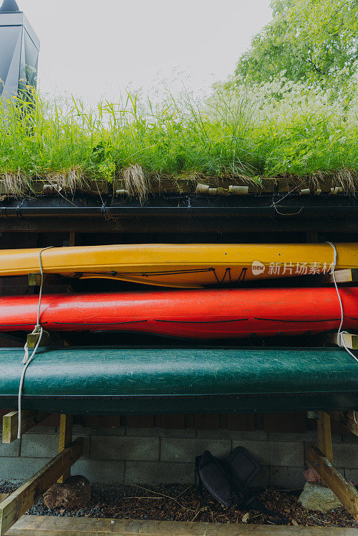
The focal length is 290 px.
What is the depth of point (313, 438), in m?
2.609
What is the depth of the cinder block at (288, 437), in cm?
261.9
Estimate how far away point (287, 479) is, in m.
2.574
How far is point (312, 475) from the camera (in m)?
2.437
